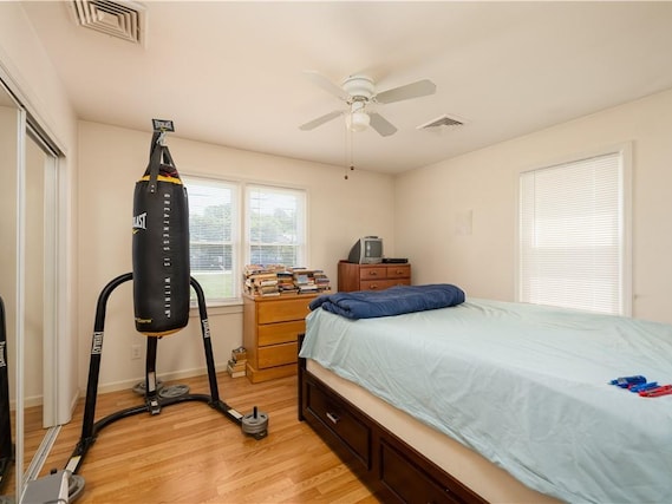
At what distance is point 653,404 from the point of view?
2.74 feet

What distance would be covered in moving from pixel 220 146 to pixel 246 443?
288cm

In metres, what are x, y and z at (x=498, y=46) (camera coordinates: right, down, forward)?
(0.95, -1.20, 1.81)

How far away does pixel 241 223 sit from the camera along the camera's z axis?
351 cm

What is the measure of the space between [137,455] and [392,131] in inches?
109

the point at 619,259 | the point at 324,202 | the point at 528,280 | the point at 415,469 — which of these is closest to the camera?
the point at 415,469

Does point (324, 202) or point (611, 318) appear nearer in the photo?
point (611, 318)

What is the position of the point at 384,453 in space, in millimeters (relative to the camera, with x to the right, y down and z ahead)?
(240, 1012, 1543)

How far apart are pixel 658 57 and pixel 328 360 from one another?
277 centimetres

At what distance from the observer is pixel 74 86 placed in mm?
2195

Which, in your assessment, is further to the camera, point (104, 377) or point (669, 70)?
point (104, 377)

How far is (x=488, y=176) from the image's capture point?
348cm

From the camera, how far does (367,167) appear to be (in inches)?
169

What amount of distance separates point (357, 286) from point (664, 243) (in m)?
2.66

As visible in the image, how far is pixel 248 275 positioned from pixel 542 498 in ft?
9.58

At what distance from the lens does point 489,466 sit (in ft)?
3.54

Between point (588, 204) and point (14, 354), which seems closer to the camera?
point (14, 354)

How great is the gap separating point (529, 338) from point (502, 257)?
6.51 feet

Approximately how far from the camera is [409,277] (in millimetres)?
4250

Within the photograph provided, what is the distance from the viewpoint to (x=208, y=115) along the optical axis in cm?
266

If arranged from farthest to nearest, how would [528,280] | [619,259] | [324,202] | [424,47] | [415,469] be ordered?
[324,202], [528,280], [619,259], [424,47], [415,469]

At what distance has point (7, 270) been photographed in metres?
1.44

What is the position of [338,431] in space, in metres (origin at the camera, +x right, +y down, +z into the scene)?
(0.01, 1.12, 1.91)
